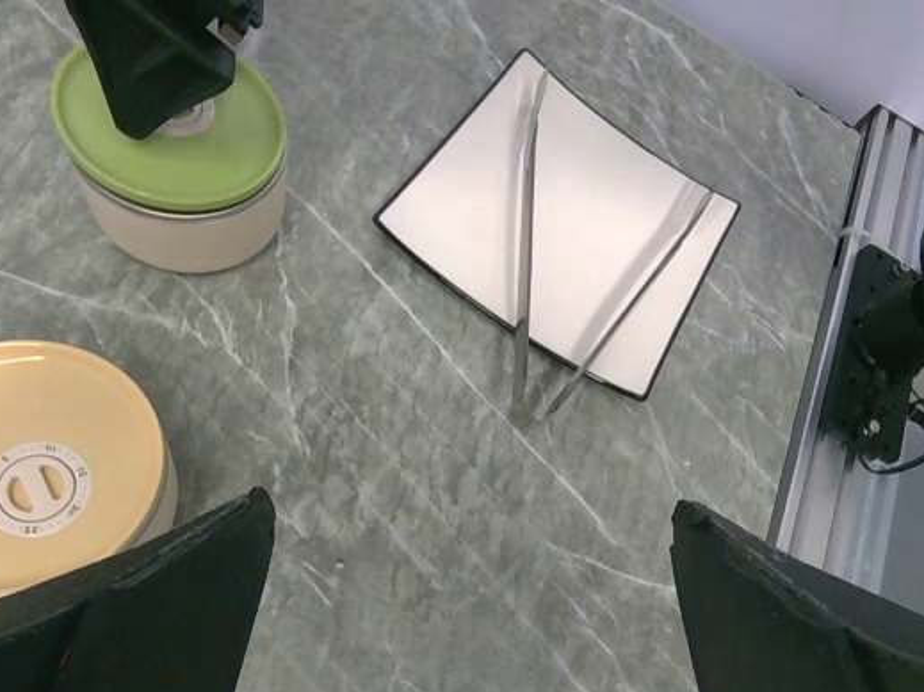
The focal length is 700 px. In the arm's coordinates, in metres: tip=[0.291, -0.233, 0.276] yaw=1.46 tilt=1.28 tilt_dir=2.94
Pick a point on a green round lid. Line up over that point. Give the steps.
Green round lid: at (218, 168)
Where the gripper would land: (354, 634)
Offset right in the image ≈ -0.100 m
Offset up in the image ≈ 0.231 m
Image right, in the arm's axes = (cos(yaw), sin(yaw)) = (cos(1.46), sin(1.46)) = (0.111, 0.994)
Image up, in the arm's axes = (-sin(yaw), cos(yaw)) = (-0.994, 0.111)
Move = offset right × image right + offset up × image up = -0.100 × (0.111, 0.994) + 0.231 × (-0.994, 0.111) = (-0.241, -0.074) m
Goal = tip + move = (0.291, -0.233) + (-0.241, -0.074) = (0.050, -0.307) m
Length of the move = √((-0.241)² + (-0.074)²) = 0.252 m
Already lined up (within 0.02 m)? 0.252 ≥ 0.02, so no
